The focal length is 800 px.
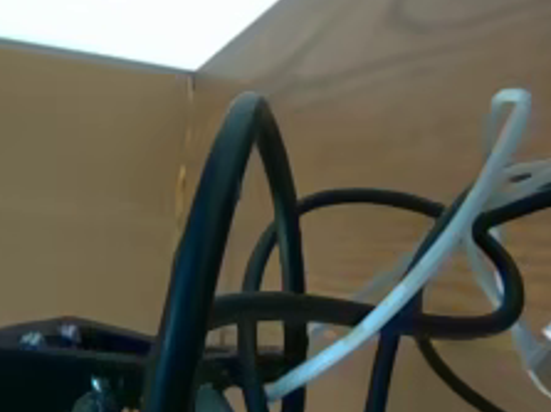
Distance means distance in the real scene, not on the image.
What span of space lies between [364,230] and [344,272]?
42 mm

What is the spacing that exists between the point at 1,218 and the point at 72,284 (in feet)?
0.418

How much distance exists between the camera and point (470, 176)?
535mm

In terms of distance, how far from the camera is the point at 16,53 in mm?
1030

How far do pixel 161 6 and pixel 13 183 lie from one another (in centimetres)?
31.0

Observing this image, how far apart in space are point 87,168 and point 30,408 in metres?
0.894

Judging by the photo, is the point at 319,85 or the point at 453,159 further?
the point at 319,85

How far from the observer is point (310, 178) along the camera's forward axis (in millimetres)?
742

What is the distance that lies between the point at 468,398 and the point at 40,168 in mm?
683

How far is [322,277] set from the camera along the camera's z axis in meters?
0.700

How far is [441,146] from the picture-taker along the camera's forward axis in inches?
22.29

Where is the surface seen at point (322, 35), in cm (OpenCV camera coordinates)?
(4.1, -15.9, 75.5)

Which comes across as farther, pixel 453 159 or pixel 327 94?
pixel 327 94

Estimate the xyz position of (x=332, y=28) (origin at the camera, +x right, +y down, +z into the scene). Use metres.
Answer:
(0.049, -0.161, 0.735)

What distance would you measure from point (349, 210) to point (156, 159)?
48.2 cm

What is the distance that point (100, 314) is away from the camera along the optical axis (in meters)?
1.034

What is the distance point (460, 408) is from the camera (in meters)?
0.518

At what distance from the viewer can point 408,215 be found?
23.37 inches

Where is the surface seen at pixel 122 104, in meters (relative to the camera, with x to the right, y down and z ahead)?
(-0.211, -0.139, 1.082)

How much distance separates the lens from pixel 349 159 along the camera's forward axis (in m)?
0.678
